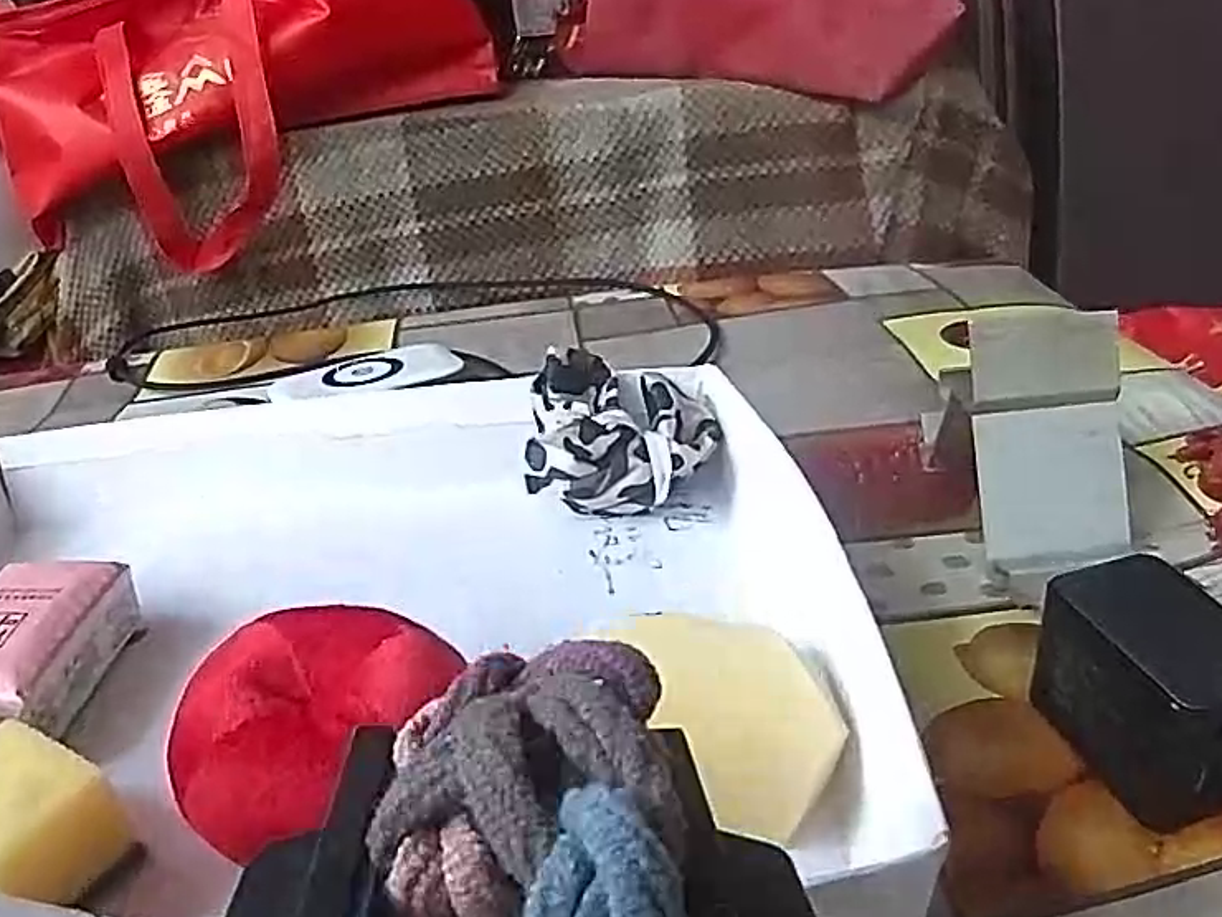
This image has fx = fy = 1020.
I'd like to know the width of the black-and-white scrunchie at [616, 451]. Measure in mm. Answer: 57 millimetres, roughly.
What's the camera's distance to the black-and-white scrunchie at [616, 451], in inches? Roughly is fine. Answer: I'd estimate 13 inches.
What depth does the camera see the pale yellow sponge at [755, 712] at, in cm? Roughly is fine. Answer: The camera is 21 centimetres from the pale yellow sponge at [755, 712].
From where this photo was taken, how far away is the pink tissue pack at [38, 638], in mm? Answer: Somewhere near 259 millimetres.
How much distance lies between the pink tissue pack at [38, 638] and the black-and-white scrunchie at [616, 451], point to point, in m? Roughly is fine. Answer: Looks like 0.19 metres.
